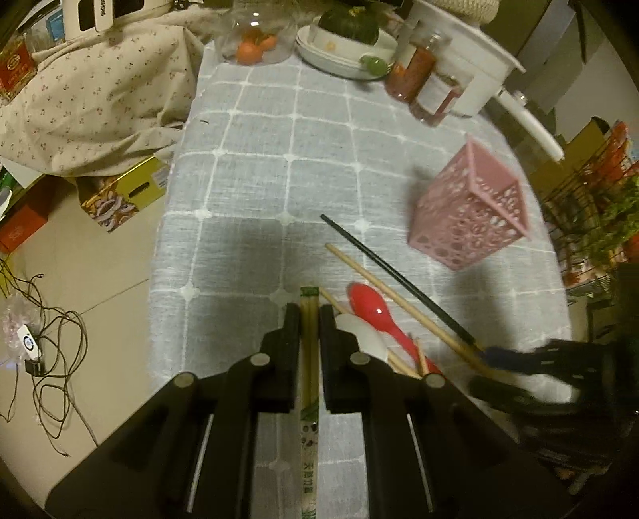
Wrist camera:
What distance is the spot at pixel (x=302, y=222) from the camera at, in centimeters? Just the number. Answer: 21.1
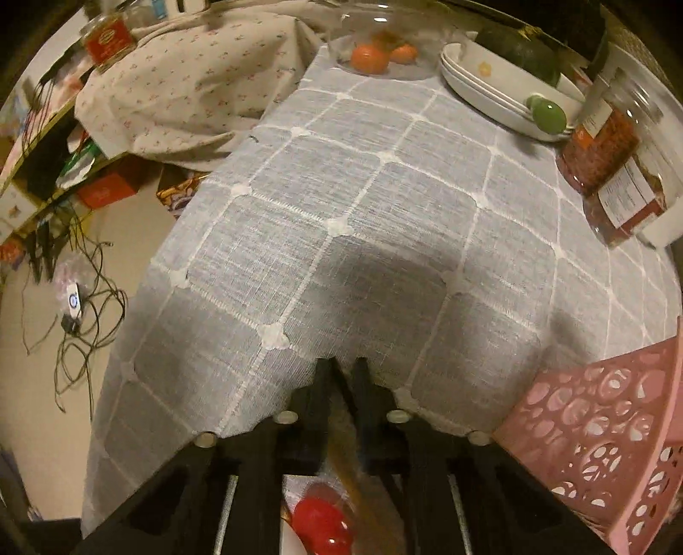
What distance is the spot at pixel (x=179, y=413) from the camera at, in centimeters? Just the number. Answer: 11.1
